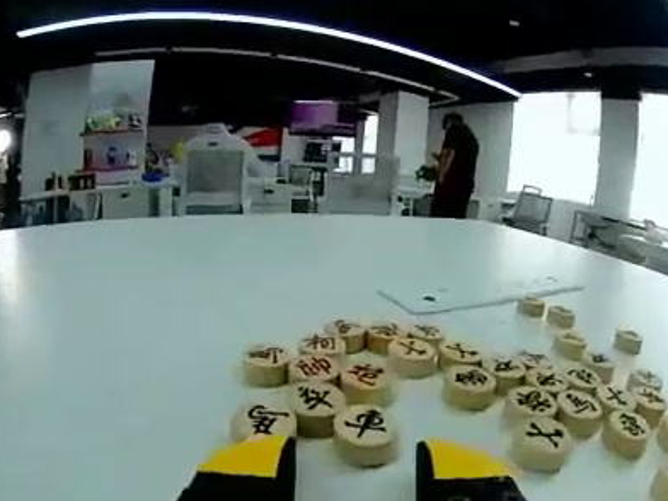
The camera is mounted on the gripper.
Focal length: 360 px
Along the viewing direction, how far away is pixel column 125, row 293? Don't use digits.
Twenty-nine centimetres
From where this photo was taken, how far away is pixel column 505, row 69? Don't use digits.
Four hundred fifty-five centimetres
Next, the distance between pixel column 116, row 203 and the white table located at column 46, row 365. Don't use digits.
Three hundred thirty-three centimetres
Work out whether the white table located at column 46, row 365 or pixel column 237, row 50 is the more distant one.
Pixel column 237, row 50
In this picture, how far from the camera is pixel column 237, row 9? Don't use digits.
Three hundred twenty-six centimetres
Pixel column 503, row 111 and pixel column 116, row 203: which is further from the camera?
Pixel column 503, row 111
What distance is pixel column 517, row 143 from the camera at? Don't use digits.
Five hundred twenty-three centimetres
